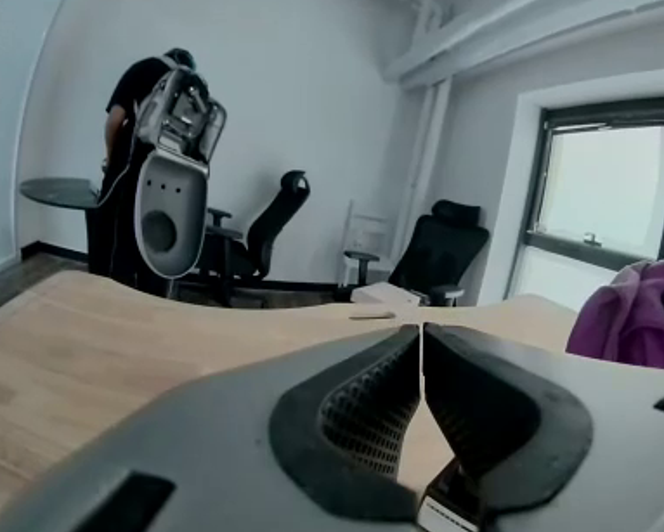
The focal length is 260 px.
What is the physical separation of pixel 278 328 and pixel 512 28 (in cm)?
164.6

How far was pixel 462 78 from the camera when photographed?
61.69 inches

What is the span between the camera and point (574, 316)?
637 mm

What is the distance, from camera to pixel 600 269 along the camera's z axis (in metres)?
0.972

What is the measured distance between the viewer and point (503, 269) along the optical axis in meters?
1.484

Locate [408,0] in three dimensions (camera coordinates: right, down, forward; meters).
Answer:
(0.494, -2.249, 1.468)

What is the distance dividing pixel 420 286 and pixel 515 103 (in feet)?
4.340

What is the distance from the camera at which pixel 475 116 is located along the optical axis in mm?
1481

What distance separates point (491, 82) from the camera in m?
1.295

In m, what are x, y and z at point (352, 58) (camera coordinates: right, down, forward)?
(0.072, -1.741, 1.810)

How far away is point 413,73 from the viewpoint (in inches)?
68.97

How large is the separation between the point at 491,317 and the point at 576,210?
3.884 ft

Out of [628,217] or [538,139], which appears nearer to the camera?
[628,217]

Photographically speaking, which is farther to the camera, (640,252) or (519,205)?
(519,205)

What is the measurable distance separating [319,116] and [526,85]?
157.7 centimetres

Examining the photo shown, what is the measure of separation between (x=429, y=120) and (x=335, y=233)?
1.233 m

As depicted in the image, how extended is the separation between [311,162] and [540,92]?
175.1 centimetres

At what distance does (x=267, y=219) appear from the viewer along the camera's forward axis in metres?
1.868

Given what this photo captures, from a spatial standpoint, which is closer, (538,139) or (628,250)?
(628,250)

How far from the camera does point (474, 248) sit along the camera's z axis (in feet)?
4.620

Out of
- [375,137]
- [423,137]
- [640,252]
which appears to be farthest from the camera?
[375,137]

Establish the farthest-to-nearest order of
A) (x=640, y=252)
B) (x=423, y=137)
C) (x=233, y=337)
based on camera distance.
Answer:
(x=423, y=137), (x=640, y=252), (x=233, y=337)

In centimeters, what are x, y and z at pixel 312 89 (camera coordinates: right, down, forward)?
(-23.1, -138.9, 185.7)
